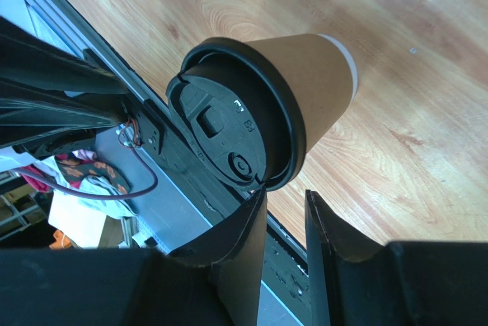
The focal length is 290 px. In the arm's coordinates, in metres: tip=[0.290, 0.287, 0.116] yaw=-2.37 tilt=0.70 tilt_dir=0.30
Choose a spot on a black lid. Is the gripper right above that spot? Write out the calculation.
Black lid: pixel (232, 98)
Where the gripper would land: (368, 123)
Offset right in the image ≈ -0.026 m
Offset up in the image ≈ 0.048 m
Image right, in the arm's axes = (cos(yaw), sin(yaw)) = (cos(-2.37), sin(-2.37)) = (-0.717, -0.697)
Image up, in the arm's axes = (-sin(yaw), cos(yaw)) = (0.697, -0.717)
Move = offset right × image right + offset up × image up = -0.026 × (-0.717, -0.697) + 0.048 × (0.697, -0.717) = (0.052, -0.016) m
Goal = tip + move = (0.290, 0.287) + (0.052, -0.016) = (0.342, 0.271) m
Length of the move = √(0.052² + (-0.016)²) = 0.054 m
Lined up (within 0.02 m)? 0.054 ≥ 0.02, so no
